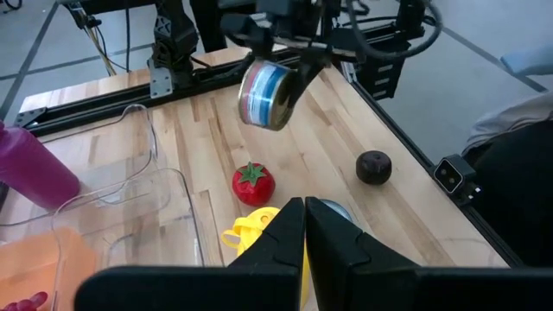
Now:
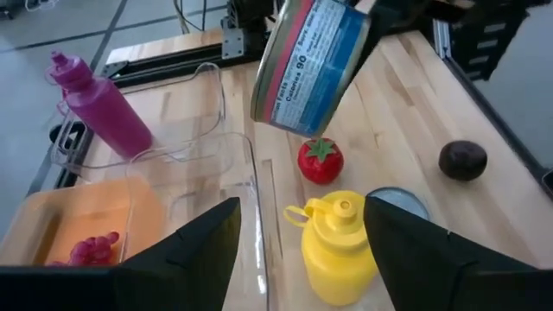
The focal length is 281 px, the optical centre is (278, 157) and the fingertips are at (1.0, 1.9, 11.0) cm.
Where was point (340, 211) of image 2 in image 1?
[260, 225]
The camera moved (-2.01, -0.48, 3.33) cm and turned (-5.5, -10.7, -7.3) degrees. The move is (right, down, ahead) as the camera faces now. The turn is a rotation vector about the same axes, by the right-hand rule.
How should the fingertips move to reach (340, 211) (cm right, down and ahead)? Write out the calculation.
In image 1: (260, 225)
Lens distortion: small
Corrected for the turn = (260, 225) rotated by (5.5, 10.7, 7.3) degrees = (306, 198)
Parallax in x = 306 - 340 = -34 px
Pixels from centre = 306 - 278 = 28 px
Depth = (focal length * move right - pixels from centre * move ahead) / parallax = (281 * (-2.01) - 28 * 3.33) / (-34) = (-564.81 - 93.24) / (-34) = -658.05 / (-34) = 19.4 cm
Right of the camera = (x - centre x) * depth / focal length = (340 - 278) * 19.4 / 281 = 4.3 cm
Down from the camera = (y - centre y) * depth / focal length = (211 - 157) * 19.4 / 281 = 3.7 cm
Offset = (right, down, depth) - fingertips = (4.3, 3.7, 19.4) - (1.0, 1.9, 11.0) = (3.3, 1.8, 8.4) cm
Is that point where the fingertips would close? no
